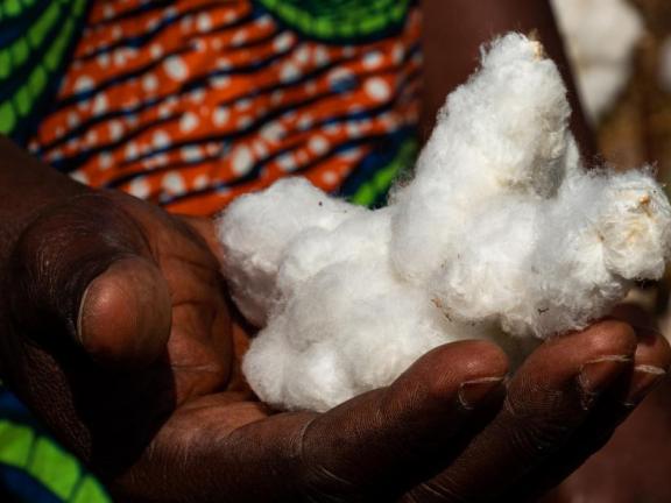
From the camera, how far is the fluffy cotton fiber at pixel column 445, row 243? Use centimeters.
Answer: 40.9 cm
